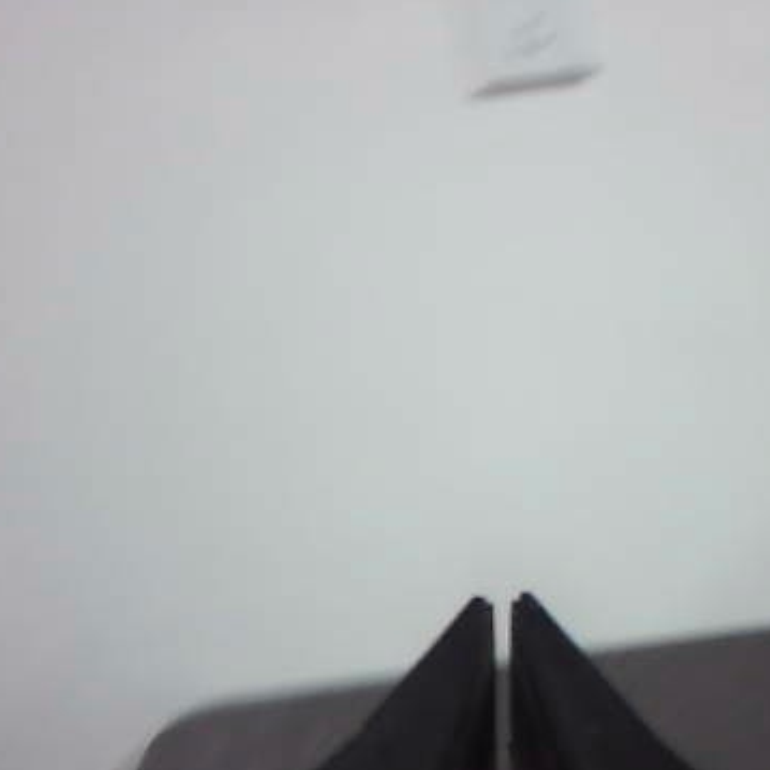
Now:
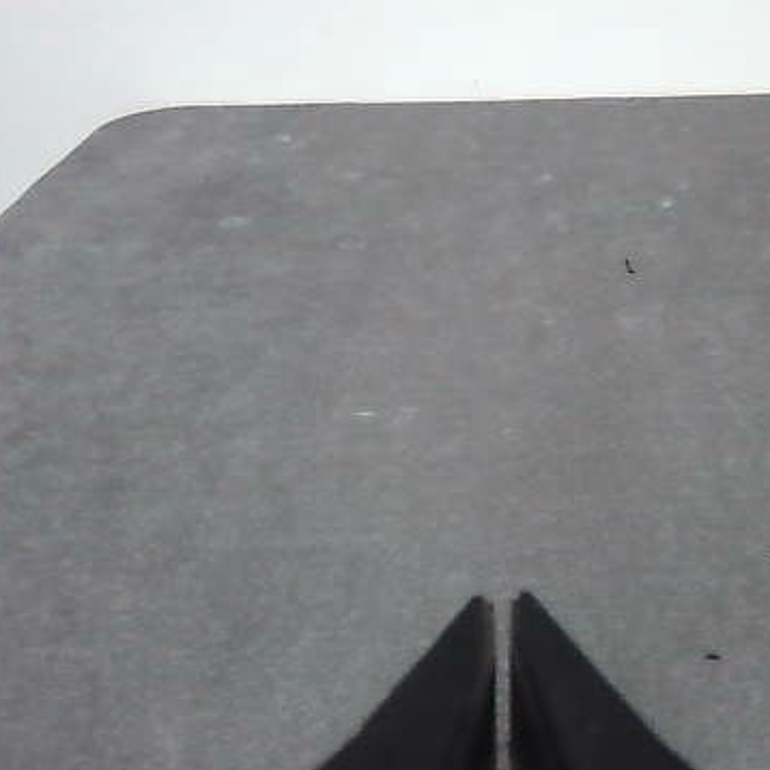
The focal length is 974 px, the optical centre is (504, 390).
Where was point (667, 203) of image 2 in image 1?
out of view
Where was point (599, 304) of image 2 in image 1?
out of view
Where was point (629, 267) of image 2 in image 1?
out of view
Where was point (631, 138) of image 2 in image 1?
hidden
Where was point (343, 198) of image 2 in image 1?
out of view
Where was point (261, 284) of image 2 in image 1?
out of view
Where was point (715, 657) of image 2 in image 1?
out of view
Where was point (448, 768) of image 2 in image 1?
on the gripper
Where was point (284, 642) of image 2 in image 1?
out of view
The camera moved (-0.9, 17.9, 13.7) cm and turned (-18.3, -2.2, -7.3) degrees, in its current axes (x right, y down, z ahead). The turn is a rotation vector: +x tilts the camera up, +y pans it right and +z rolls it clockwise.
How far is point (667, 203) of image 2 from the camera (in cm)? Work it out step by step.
Same point in image 1: out of view, so can't triangulate
Estimated depth ≈ 53.8 cm
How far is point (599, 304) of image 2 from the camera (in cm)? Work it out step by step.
Same point in image 1: out of view, so can't triangulate
Estimated depth ≈ 44.2 cm
